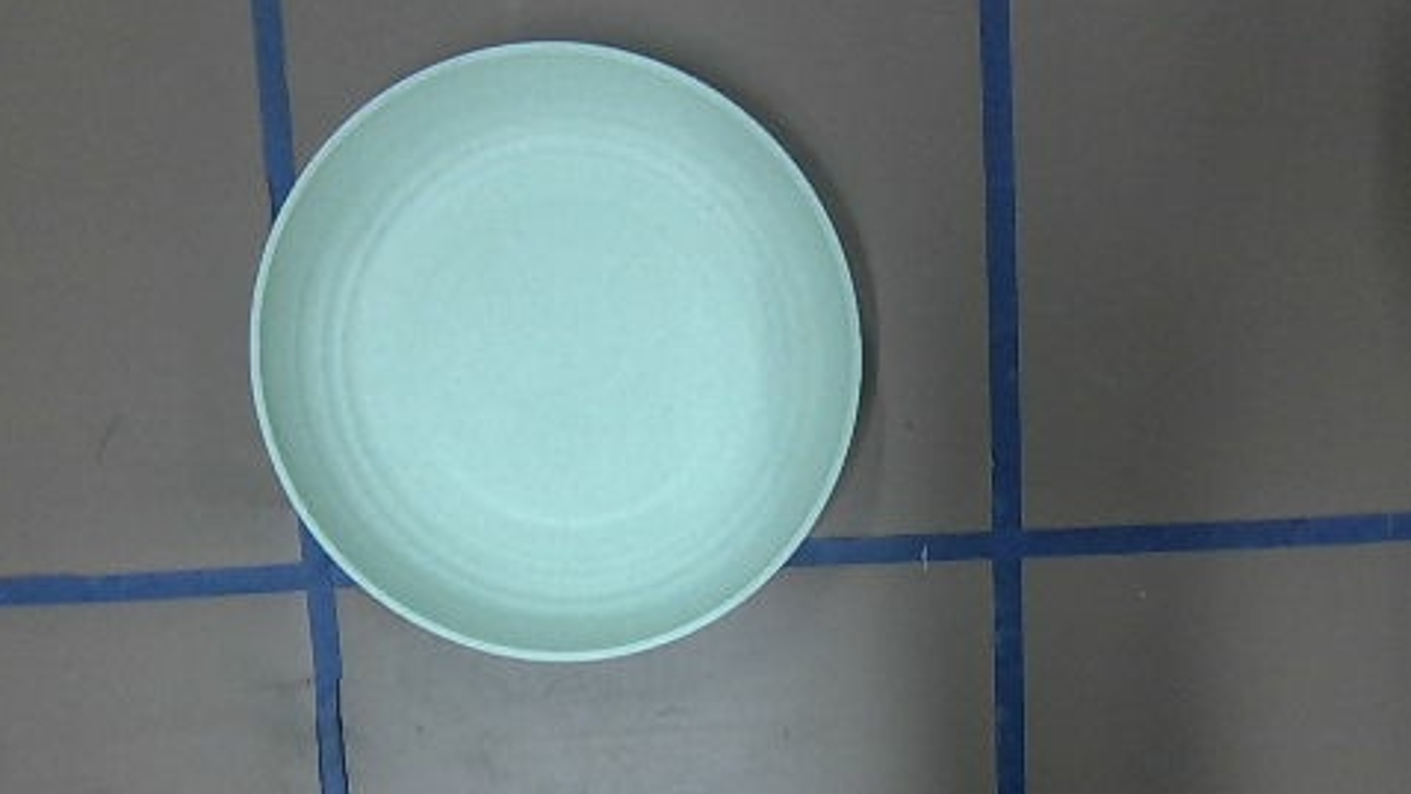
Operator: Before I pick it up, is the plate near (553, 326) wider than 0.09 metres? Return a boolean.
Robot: true
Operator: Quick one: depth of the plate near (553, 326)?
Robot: about 46.2 centimetres
